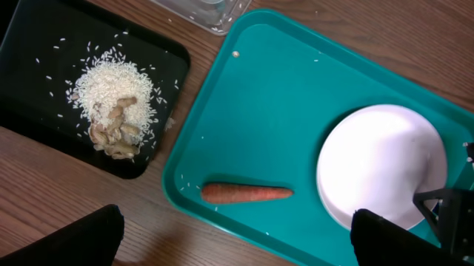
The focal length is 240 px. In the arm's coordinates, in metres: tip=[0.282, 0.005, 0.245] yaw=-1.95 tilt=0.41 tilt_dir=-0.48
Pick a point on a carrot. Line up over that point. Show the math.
Carrot: pixel (219, 193)
Where the gripper would land: (229, 148)
Offset right in the picture ≈ -0.012 m
Offset up in the picture ≈ -0.059 m
Picture right, in the arm's axes = (cos(yaw), sin(yaw)) = (cos(-1.95), sin(-1.95)) = (-0.370, -0.929)
Picture up, in the arm's axes = (-sin(yaw), cos(yaw)) = (0.929, -0.370)
Move = offset right * picture right + offset up * picture up = -0.012 * (-0.370, -0.929) + (-0.059) * (0.929, -0.370) = (-0.050, 0.033) m
New position = tip + move = (0.282, 0.005) + (-0.050, 0.033) = (0.232, 0.038) m
Length of the move = sqrt((-0.050)^2 + 0.033^2) = 0.060 m
Lined up before moving (within 0.02 m)? 0.060 >= 0.02, so no
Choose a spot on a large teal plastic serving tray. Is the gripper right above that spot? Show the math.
Large teal plastic serving tray: pixel (280, 91)
Where the gripper would land: (229, 148)
Offset right in the picture ≈ 0.072 m
Offset up in the picture ≈ 0.082 m
Picture right, in the arm's axes = (cos(yaw), sin(yaw)) = (cos(-1.95), sin(-1.95)) = (-0.370, -0.929)
Picture up, in the arm's axes = (-sin(yaw), cos(yaw)) = (0.929, -0.370)
Move = offset right * picture right + offset up * picture up = 0.072 * (-0.370, -0.929) + 0.082 * (0.929, -0.370) = (0.050, -0.097) m
New position = tip + move = (0.282, 0.005) + (0.050, -0.097) = (0.332, -0.092) m
Length of the move = sqrt(0.050^2 + (-0.097)^2) = 0.109 m
Lined up (within 0.02 m)? 0.109 >= 0.02, so no
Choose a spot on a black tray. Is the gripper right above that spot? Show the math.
Black tray: pixel (48, 21)
Where the gripper would land: (229, 148)
Offset right in the picture ≈ -0.248 m
Offset up in the picture ≈ 0.174 m
Picture right, in the arm's axes = (cos(yaw), sin(yaw)) = (cos(-1.95), sin(-1.95)) = (-0.370, -0.929)
Picture up, in the arm's axes = (-sin(yaw), cos(yaw)) = (0.929, -0.370)
Move = offset right * picture right + offset up * picture up = -0.248 * (-0.370, -0.929) + 0.174 * (0.929, -0.370) = (0.253, 0.166) m
New position = tip + move = (0.282, 0.005) + (0.253, 0.166) = (0.535, 0.171) m
Length of the move = sqrt(0.253^2 + 0.166^2) = 0.303 m
Lined up (within 0.02 m)? 0.303 >= 0.02, so no
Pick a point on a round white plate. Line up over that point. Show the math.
Round white plate: pixel (382, 163)
Where the gripper would land: (229, 148)
Offset right in the picture ≈ 0.225 m
Offset up in the picture ≈ -0.020 m
Picture right, in the arm's axes = (cos(yaw), sin(yaw)) = (cos(-1.95), sin(-1.95)) = (-0.370, -0.929)
Picture up, in the arm's axes = (-sin(yaw), cos(yaw)) = (0.929, -0.370)
Move = offset right * picture right + offset up * picture up = 0.225 * (-0.370, -0.929) + (-0.020) * (0.929, -0.370) = (-0.102, -0.202) m
New position = tip + move = (0.282, 0.005) + (-0.102, -0.202) = (0.180, -0.197) m
Length of the move = sqrt((-0.102)^2 + (-0.202)^2) = 0.226 m
Lined up before moving (within 0.02 m)? 0.226 >= 0.02, so no
